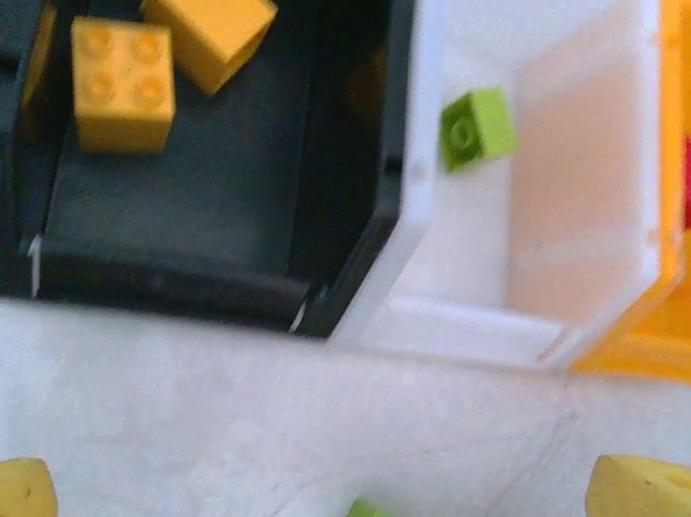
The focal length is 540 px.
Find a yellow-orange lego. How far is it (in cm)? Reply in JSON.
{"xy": [122, 59], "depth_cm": 18.0}
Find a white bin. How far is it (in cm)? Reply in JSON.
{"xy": [517, 255], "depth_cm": 27.7}
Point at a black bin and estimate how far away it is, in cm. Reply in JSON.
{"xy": [261, 220], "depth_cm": 23.3}
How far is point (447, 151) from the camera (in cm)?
27.0
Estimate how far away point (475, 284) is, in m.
0.274
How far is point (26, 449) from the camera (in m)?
0.193
